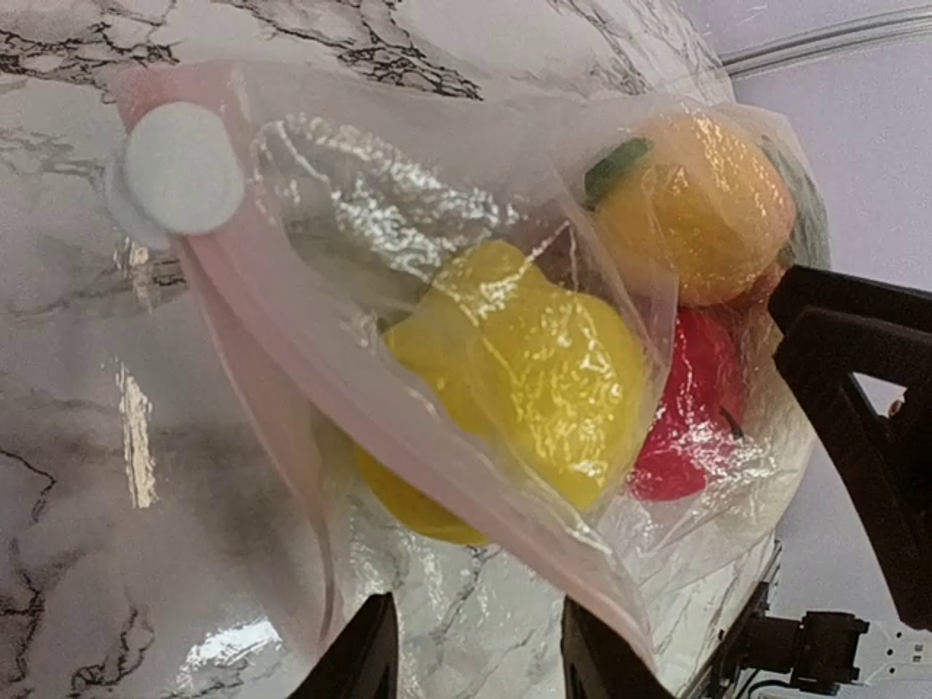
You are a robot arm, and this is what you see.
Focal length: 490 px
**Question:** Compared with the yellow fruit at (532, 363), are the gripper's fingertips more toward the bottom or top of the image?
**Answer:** Bottom.

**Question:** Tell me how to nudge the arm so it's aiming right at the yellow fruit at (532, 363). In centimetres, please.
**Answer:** 1.1 centimeters to the right and 4.4 centimeters up.

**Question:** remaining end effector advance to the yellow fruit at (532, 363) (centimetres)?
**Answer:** 3.0 centimeters.

